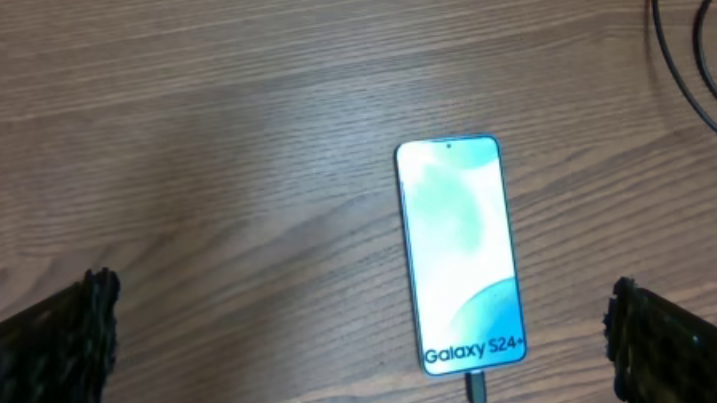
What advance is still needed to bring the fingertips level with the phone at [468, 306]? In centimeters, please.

Approximately 19.3 cm.

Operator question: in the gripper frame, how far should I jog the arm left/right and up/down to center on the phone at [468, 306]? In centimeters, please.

Move the gripper 6.9 cm right and 19.4 cm down.

